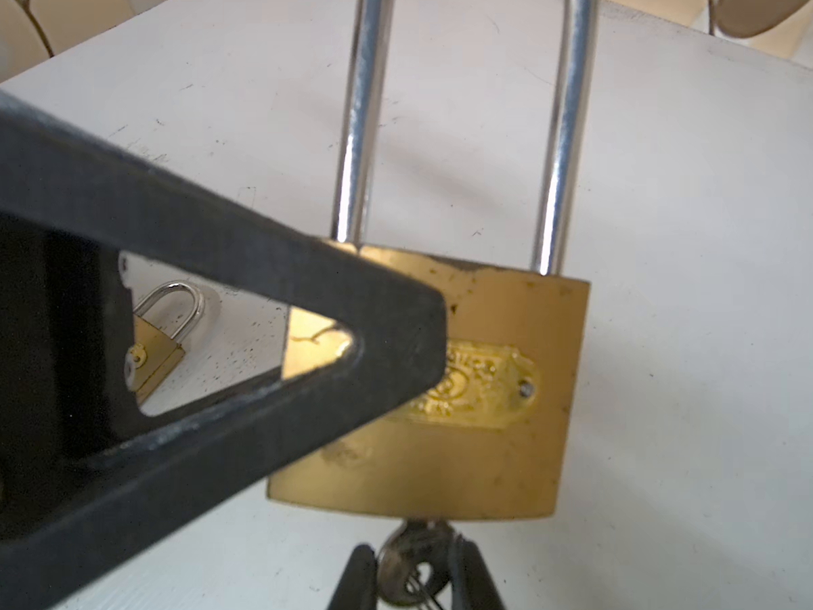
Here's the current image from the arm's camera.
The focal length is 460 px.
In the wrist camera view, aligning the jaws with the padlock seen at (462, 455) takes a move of 1.0 cm to the right and 2.6 cm up.
